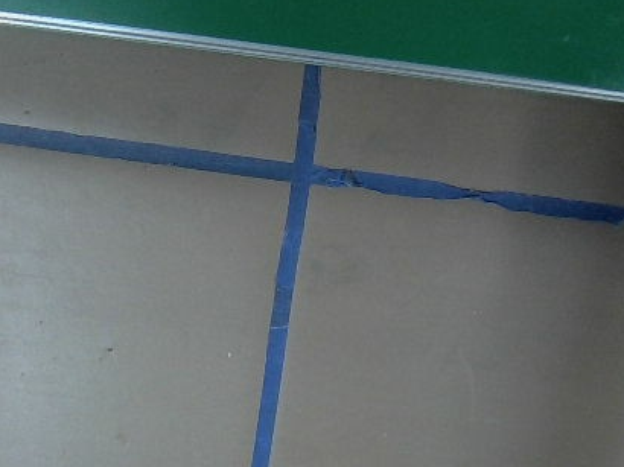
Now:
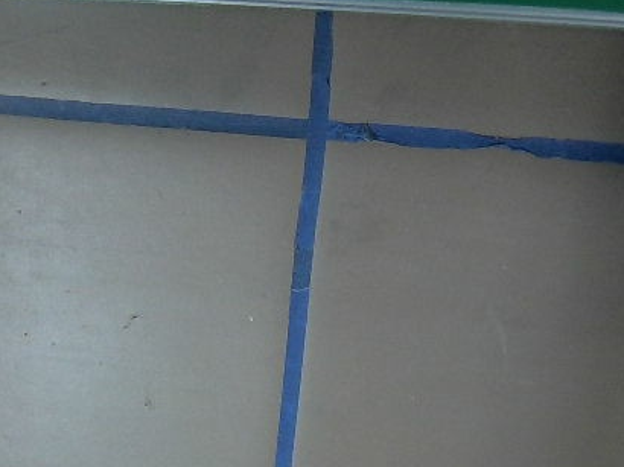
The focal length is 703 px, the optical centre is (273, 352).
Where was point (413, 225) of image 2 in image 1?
[390, 269]
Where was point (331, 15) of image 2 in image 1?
[319, 69]
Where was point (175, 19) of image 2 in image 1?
[166, 57]
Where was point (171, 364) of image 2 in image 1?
[145, 398]
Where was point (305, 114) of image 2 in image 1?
[290, 158]
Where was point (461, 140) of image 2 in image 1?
[439, 191]
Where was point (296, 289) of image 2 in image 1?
[274, 327]
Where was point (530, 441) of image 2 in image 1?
out of view
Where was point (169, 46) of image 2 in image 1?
[159, 84]
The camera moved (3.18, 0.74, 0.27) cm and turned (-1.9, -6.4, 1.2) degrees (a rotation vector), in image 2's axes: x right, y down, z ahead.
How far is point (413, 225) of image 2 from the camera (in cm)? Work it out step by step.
Same point in image 1: (390, 269)
Lens distortion: small
With the camera's turn undone = (390, 269) rotated by (1.9, 6.4, -1.2) degrees = (471, 239)
Parallax in x = 471 - 413 = 58 px
Pixels from centre = 471 - 273 = 198 px
Depth = (focal length * move right - pixels from centre * move ahead) / parallax = (703 * 3.18 - 198 * 0.27) / 58 = (2235.54 - 53.46) / 58 = 2182.08 / 58 = 37.6 cm
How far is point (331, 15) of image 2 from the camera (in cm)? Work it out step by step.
Same point in image 1: (319, 69)
Lens distortion: small
With the camera's turn undone = (319, 69) rotated by (1.9, 6.4, -1.2) degrees = (394, 36)
Parallax in x = 394 - 331 = 63 px
Pixels from centre = 394 - 273 = 121 px
Depth = (focal length * move right - pixels from centre * move ahead) / parallax = (703 * 3.18 - 121 * 0.27) / 63 = (2235.54 - 32.67) / 63 = 2202.87 / 63 = 35.0 cm
